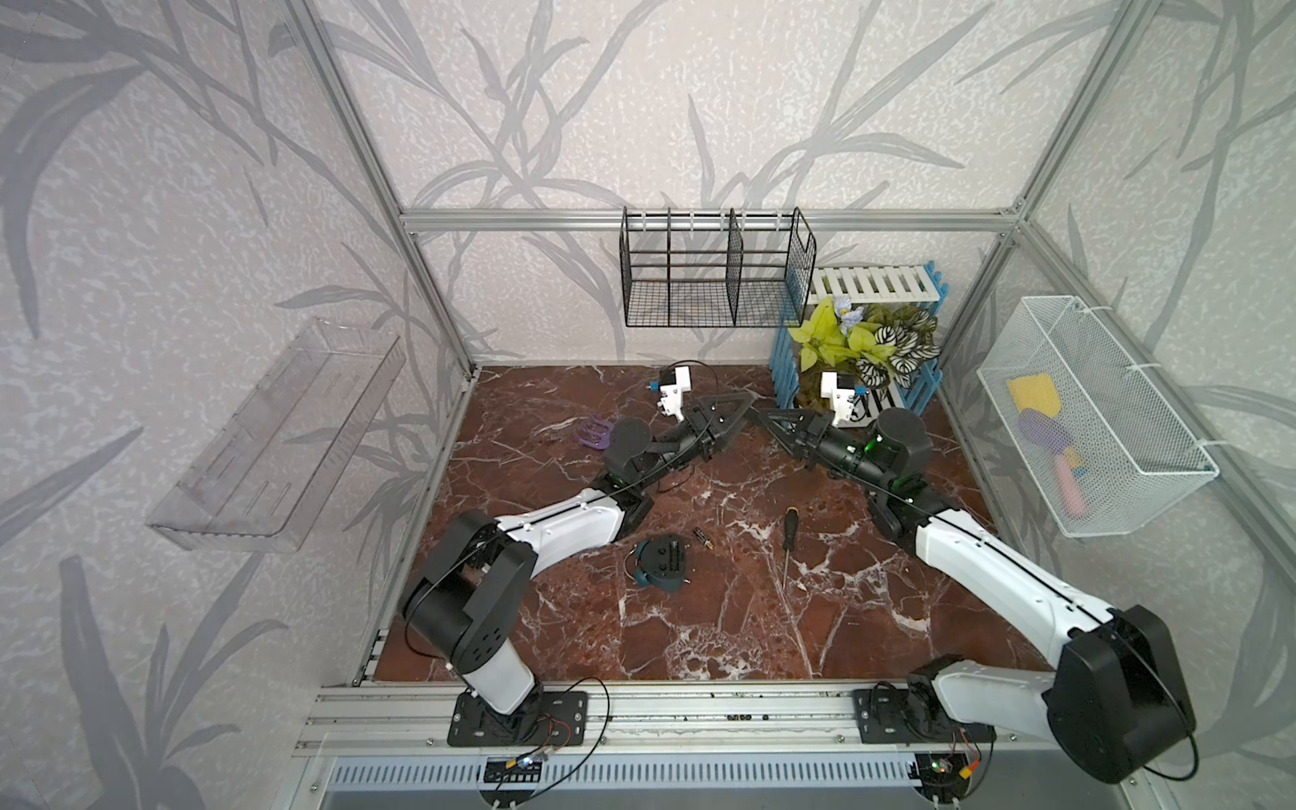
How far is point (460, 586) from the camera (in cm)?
48.7
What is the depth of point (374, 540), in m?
0.92
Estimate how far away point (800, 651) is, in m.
0.82
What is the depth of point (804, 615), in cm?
85.6
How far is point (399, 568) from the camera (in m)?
0.96
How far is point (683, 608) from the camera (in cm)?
86.0
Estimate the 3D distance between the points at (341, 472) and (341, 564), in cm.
27.1
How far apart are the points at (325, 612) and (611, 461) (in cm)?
57.8
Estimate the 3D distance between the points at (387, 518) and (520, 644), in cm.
37.5
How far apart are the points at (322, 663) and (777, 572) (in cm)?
75.5
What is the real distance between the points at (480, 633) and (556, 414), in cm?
72.5
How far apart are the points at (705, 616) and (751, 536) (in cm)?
17.4
